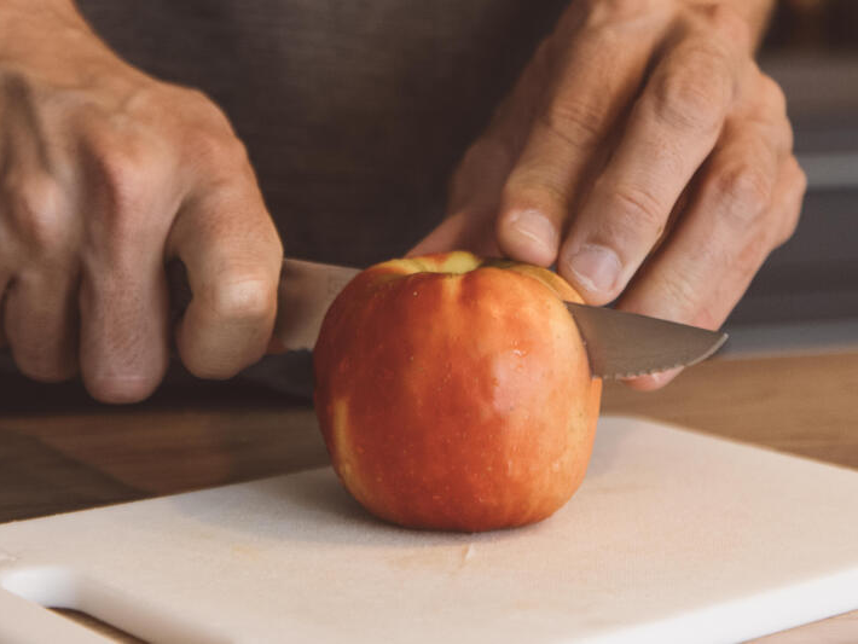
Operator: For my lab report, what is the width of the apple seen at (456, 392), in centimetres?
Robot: 8.2
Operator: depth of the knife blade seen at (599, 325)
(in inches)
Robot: 28.6
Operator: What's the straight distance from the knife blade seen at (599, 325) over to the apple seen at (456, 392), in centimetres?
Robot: 5.2
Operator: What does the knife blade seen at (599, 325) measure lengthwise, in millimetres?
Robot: 124
